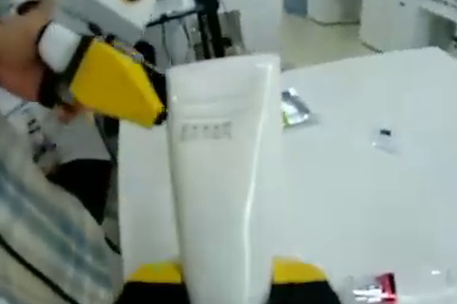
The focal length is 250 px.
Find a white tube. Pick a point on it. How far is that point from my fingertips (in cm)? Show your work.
Where the fingertips would meet: at (249, 249), depth ~ 12.8 cm
White tube: at (223, 120), depth ~ 10.5 cm
Ahead = object depth - fingertip depth = 10.5 - 12.8 = -2.3 cm
Right of the fingertips ~ -1.3 cm
Down from the fingertips ~ -6.7 cm
Total distance = sqrt(ahead**2 + right**2 + down**2) = sqrt((-2.3)**2 + (-1.3)**2 + (-6.7)**2) = 7.2 cm
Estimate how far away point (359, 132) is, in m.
0.39
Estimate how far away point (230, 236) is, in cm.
8.0
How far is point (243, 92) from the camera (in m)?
0.11
